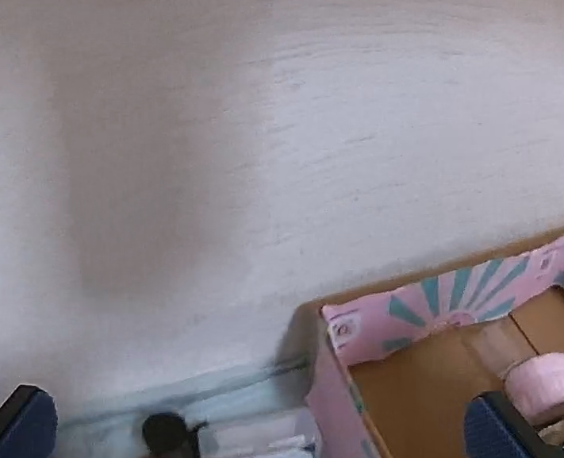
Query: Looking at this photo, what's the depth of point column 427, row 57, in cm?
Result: Point column 427, row 57 sits about 27 cm away.
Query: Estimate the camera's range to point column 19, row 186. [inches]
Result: 9 in from the camera.
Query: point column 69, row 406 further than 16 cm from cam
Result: Yep
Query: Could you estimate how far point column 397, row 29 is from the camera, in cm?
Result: It's roughly 26 cm from the lens.
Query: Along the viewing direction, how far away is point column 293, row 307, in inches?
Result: Roughly 15 in from the viewpoint.
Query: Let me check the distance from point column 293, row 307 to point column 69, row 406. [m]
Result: Around 0.21 m, point to point.
